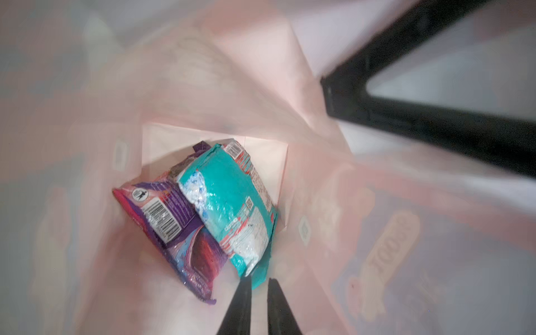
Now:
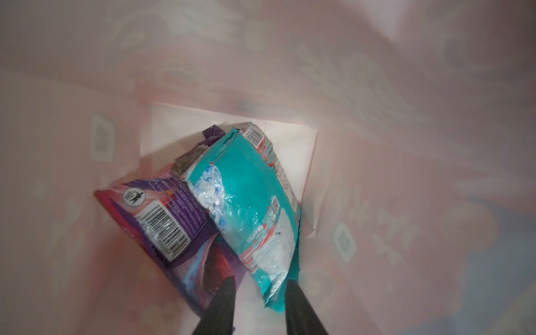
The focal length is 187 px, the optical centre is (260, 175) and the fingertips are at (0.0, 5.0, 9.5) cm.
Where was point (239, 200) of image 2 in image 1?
[218, 198]
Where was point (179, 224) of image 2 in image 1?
[173, 216]
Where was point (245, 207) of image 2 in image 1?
[222, 203]
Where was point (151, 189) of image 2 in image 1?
[152, 189]
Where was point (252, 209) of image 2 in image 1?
[228, 205]
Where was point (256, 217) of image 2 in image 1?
[232, 212]
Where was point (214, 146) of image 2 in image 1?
[200, 158]
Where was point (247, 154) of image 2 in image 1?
[226, 164]
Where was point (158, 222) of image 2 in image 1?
[157, 213]
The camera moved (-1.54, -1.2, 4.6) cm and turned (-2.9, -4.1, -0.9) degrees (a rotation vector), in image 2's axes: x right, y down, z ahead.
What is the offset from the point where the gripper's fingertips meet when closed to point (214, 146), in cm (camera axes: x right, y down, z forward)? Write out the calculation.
Same point in image 1: (200, 158)
Lens distortion: small
Without the rotation = (200, 158) rotated by (2.9, 4.1, 0.9) degrees = (214, 148)
Parallax in y = 148 - 146 = 2 px, too small to triangulate
Estimated depth ≈ 15.2 cm
Right of the camera ≈ -3.8 cm
Down from the camera ≈ -2.2 cm
From the fingertips = (right, down, depth) - fingertips = (-3.8, -2.2, 15.2) - (0.0, 5.0, 9.5) = (-3.8, -7.2, 5.7) cm
Between the fingers? no
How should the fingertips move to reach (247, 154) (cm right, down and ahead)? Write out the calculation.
Same point in image 1: (226, 164)
Lens distortion: small
Without the rotation = (226, 164) rotated by (2.9, 4.1, 0.9) degrees = (240, 154)
Parallax in x = 240 - 247 = -7 px, too small to triangulate
Estimated depth ≈ 16.1 cm
Right of the camera = (x - centre x) · depth / focal length = (247 - 260) · 16.1 / 187 = -1.1 cm
Down from the camera = (y - centre y) · depth / focal length = (154 - 175) · 16.1 / 187 = -1.8 cm
From the fingertips = (right, down, depth) - fingertips = (-1.1, -1.8, 16.1) - (0.0, 5.0, 9.5) = (-1.1, -6.8, 6.6) cm
Between the fingers? no
